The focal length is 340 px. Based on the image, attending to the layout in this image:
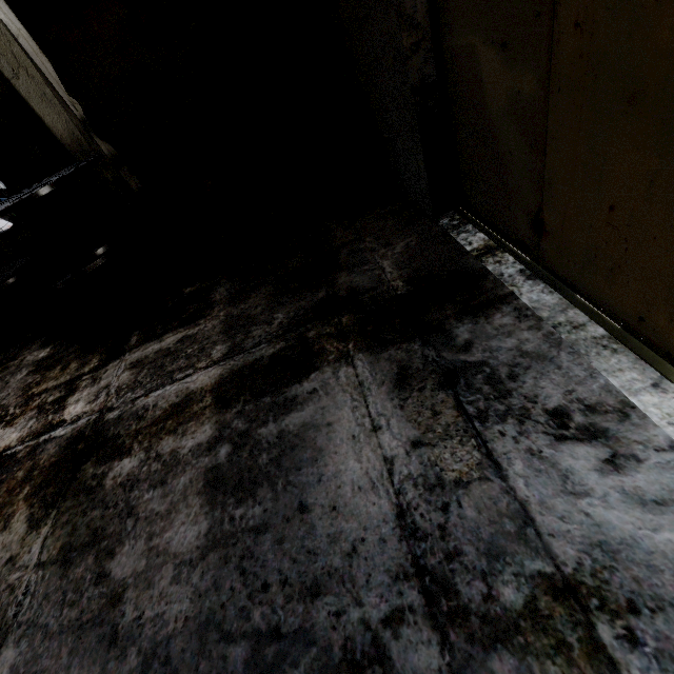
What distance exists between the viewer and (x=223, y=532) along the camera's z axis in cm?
216

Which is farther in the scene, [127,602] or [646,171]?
[127,602]

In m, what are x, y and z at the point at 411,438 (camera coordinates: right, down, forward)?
(0.47, 0.65, 2.15)

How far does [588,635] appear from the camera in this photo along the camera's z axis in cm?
133

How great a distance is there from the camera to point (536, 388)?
209 centimetres

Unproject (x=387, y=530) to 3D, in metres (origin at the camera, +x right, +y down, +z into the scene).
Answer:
(0.27, 1.06, 1.84)

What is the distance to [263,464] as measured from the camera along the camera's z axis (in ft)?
7.88

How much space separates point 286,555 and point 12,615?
2049 mm

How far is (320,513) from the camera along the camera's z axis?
2.03 m

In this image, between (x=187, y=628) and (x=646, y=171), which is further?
(x=187, y=628)

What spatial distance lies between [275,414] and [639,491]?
221 centimetres

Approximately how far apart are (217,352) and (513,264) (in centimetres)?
296

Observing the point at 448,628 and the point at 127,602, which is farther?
the point at 127,602

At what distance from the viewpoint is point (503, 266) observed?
2.92 metres

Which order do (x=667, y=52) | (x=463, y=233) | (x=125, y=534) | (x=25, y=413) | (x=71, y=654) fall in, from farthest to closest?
(x=25, y=413)
(x=463, y=233)
(x=125, y=534)
(x=71, y=654)
(x=667, y=52)

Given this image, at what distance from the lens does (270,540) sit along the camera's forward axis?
2023mm

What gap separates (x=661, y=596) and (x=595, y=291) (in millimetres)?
1661

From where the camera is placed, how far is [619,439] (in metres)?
1.75

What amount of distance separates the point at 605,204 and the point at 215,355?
3.36 metres

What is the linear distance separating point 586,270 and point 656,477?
1291mm

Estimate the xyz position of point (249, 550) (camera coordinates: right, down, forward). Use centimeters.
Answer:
(-53, 128, 203)

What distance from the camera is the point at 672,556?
1400 millimetres

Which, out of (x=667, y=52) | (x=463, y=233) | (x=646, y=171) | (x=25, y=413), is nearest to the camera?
(x=667, y=52)
